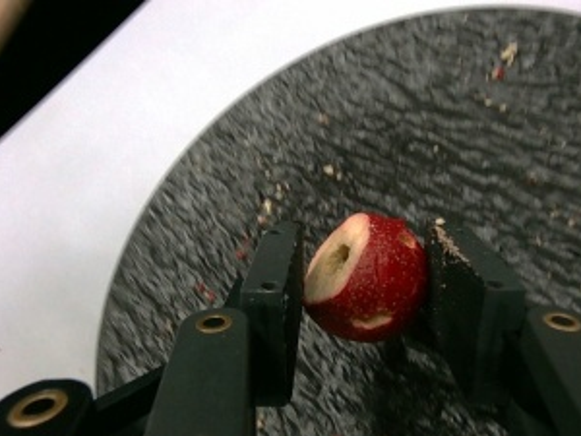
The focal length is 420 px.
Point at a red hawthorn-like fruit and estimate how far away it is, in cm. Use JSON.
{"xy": [366, 278], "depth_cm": 9.0}
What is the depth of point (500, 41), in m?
0.155
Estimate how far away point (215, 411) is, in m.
0.049
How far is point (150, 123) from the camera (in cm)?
28.8
